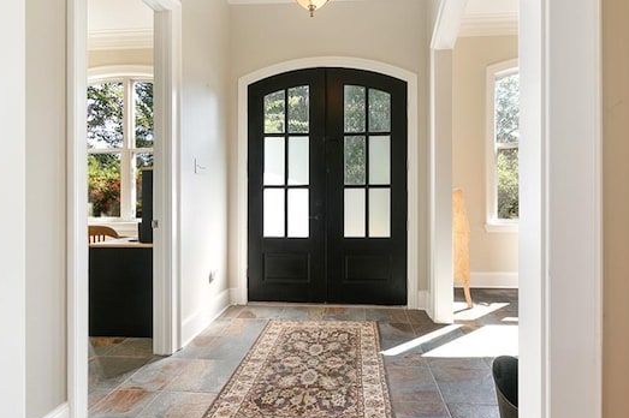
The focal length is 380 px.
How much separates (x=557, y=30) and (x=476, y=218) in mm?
3837

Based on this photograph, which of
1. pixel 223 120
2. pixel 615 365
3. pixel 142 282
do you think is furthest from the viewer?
pixel 223 120

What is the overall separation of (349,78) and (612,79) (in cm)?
311

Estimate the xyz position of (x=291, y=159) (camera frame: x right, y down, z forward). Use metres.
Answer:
(-0.22, -0.50, 3.79)

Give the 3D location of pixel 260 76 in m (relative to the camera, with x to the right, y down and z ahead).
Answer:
(-0.53, -1.32, 3.77)

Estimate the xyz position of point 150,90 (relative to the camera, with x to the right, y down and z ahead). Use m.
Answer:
(-2.21, -1.62, 5.27)

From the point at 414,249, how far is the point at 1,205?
3.09m

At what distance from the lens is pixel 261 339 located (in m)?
2.86

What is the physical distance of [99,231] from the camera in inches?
171

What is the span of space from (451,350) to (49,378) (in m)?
2.26

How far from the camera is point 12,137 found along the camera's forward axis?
1192mm

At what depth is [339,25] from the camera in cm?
367

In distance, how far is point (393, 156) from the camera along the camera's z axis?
3.64 meters

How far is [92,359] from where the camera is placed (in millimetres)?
2559

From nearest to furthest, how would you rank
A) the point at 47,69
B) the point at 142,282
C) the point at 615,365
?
1. the point at 615,365
2. the point at 47,69
3. the point at 142,282

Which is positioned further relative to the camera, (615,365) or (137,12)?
(137,12)

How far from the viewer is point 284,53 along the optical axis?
375 cm

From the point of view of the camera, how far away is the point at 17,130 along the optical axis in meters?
1.21

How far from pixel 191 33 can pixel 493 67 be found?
323 centimetres

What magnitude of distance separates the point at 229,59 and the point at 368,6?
4.81 feet

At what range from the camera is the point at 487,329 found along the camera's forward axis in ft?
9.87

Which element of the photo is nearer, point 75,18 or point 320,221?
point 75,18

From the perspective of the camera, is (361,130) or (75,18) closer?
(75,18)
